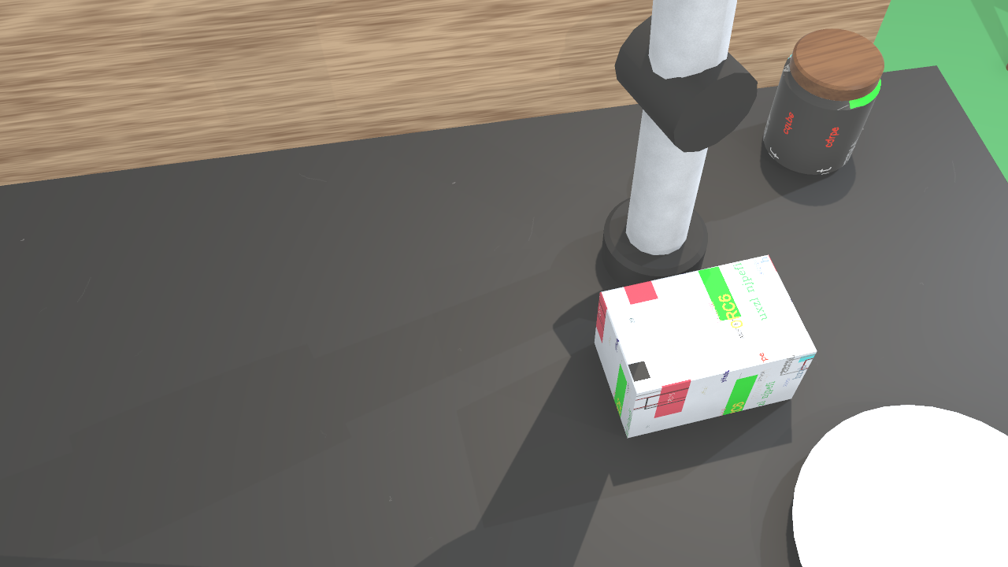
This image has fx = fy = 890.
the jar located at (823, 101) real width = 73 millimeters
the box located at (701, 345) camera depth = 583 millimeters
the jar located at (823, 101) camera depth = 683 millimeters
